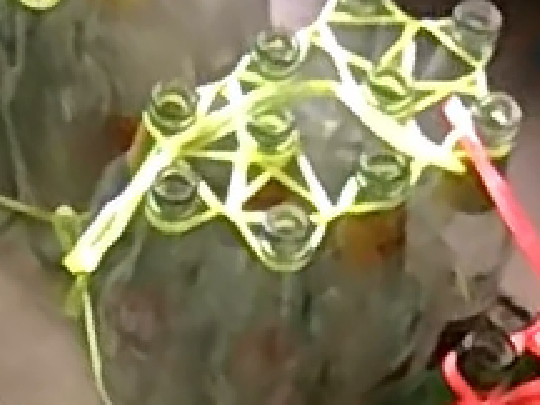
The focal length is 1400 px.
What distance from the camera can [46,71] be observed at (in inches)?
33.94

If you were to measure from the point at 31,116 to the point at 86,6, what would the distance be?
7.8cm

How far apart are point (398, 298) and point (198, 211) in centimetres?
17.0

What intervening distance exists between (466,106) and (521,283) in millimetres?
159

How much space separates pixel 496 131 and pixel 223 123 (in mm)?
143

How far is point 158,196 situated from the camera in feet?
2.366

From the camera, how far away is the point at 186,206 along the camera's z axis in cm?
72.2

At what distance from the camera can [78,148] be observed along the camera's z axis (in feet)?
2.942

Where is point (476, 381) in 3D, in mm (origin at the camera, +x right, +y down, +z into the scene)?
(98, 86, 697)

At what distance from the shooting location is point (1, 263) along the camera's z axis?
0.953 meters

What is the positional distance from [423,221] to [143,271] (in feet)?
0.536

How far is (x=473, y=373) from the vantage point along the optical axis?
2.292 feet

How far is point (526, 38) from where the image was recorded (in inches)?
41.95

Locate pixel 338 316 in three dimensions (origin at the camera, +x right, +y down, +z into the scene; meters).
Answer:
(0.038, 0.065, 0.811)

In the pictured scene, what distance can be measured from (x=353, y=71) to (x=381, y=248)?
10.0 cm

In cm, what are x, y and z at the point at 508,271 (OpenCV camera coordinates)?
(14.6, 4.2, 89.7)

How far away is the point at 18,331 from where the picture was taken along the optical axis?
0.919 m

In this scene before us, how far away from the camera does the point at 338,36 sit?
81.4cm
